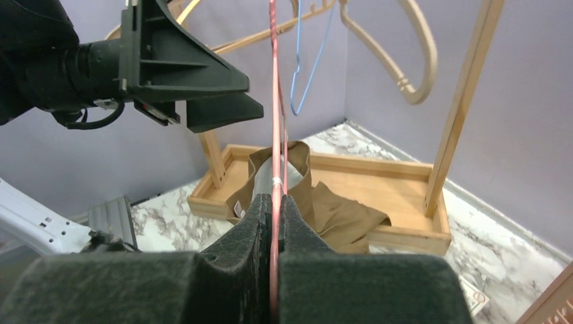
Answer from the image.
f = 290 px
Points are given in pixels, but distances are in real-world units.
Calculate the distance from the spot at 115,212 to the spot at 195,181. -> 21.3 centimeters
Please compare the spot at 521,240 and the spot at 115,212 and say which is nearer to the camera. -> the spot at 521,240
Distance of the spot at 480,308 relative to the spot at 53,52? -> 64.6 centimeters
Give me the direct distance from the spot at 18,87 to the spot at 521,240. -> 83.1 centimeters
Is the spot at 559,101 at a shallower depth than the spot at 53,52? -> no
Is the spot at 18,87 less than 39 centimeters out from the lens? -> yes
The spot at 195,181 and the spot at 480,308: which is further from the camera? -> the spot at 195,181
